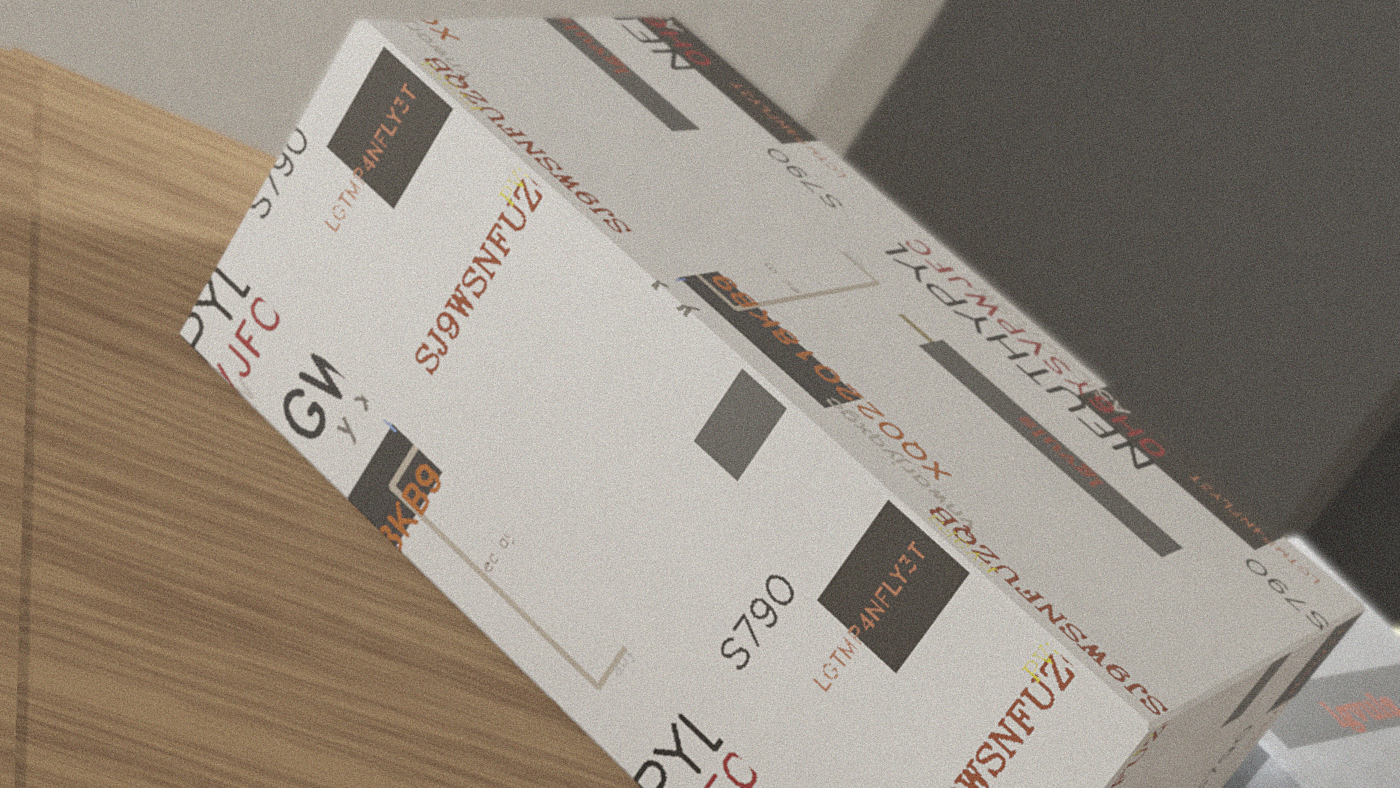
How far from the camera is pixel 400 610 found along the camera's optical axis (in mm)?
446

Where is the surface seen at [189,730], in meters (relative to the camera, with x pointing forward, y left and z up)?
(0.395, 0.067, -0.044)

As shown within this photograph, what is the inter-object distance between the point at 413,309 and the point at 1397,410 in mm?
1987

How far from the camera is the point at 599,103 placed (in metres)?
0.476

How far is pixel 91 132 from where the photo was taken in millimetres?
518

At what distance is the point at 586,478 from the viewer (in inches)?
17.33

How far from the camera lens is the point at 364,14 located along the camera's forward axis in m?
3.266

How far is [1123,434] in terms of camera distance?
482 mm

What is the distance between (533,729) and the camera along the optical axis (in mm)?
439

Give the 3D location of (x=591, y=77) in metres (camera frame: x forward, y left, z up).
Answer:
(0.483, 0.018, 0.051)

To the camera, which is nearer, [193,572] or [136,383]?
[193,572]

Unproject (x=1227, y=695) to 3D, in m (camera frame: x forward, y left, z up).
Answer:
(0.430, -0.076, -0.043)

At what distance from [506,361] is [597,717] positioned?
55mm

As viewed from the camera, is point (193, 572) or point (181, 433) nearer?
point (193, 572)

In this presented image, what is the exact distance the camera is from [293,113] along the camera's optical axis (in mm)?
3323

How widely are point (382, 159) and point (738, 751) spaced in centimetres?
10.4

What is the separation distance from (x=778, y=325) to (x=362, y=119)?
71 millimetres

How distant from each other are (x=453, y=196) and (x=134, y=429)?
5.9 centimetres

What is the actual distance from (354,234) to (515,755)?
85 millimetres

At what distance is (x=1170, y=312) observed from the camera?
7.564 ft
